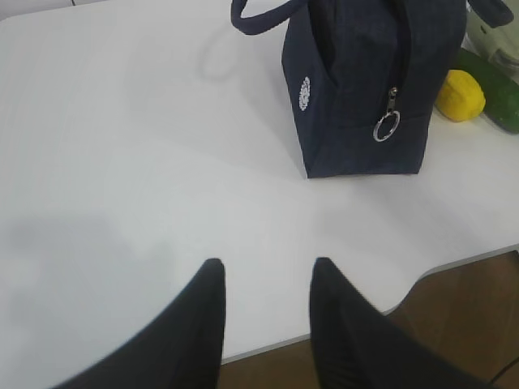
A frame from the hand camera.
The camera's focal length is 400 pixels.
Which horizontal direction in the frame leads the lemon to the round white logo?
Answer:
left
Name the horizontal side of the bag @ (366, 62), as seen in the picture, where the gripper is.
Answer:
left
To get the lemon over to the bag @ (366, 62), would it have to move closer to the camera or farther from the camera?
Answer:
closer
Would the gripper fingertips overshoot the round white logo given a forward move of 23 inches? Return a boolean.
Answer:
true
